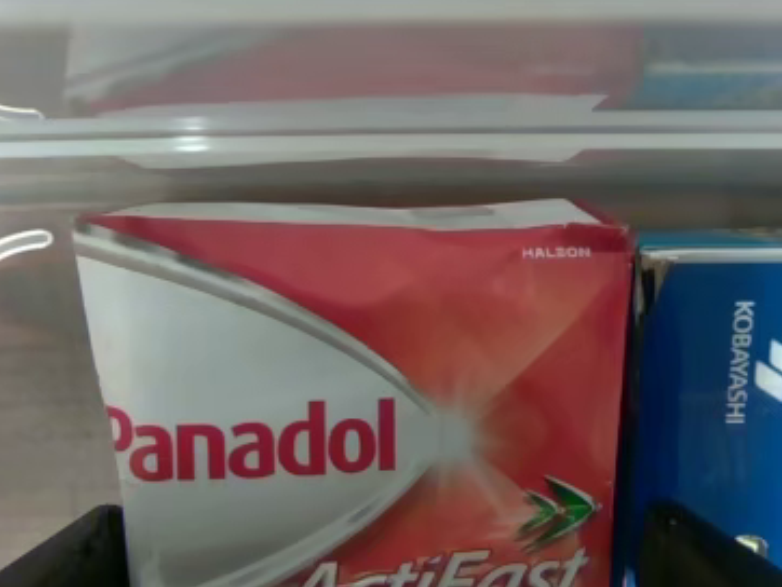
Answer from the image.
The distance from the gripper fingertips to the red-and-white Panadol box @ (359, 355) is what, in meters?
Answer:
0.028 meters.
